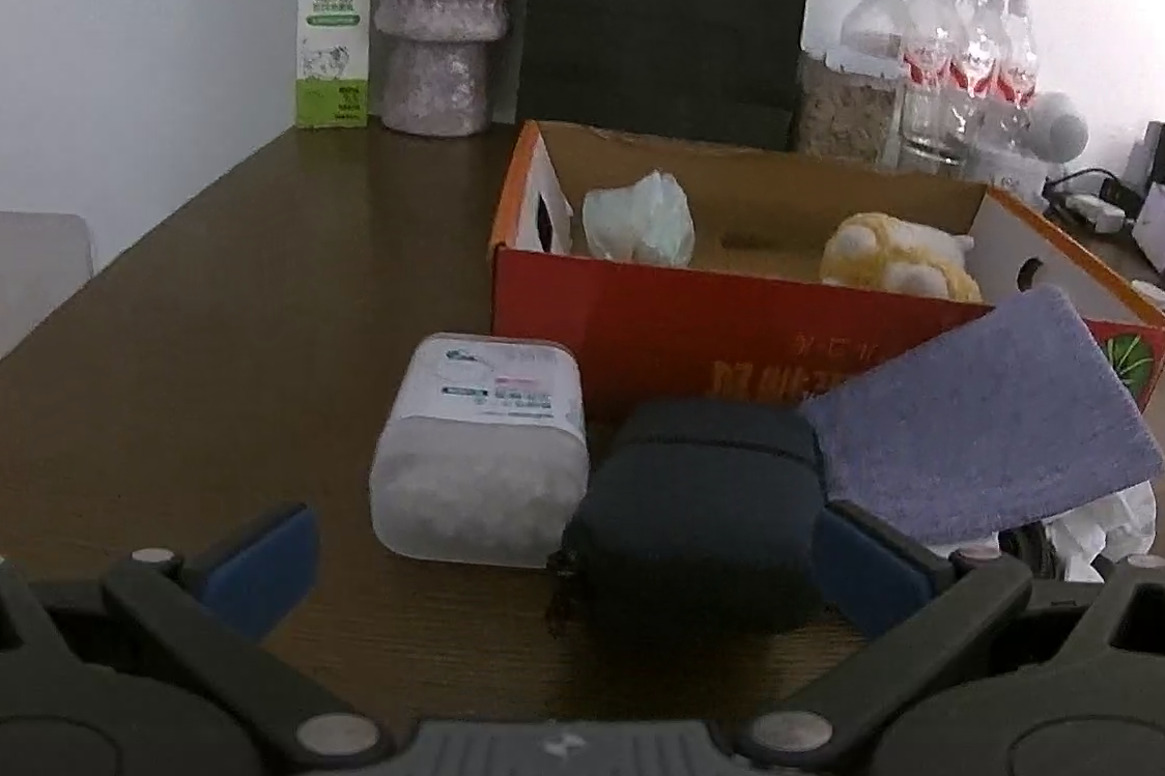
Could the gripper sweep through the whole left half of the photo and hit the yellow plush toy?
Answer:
No.
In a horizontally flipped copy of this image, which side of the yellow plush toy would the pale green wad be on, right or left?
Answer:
Right.
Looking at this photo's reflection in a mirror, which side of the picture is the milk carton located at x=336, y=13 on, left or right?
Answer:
Right.
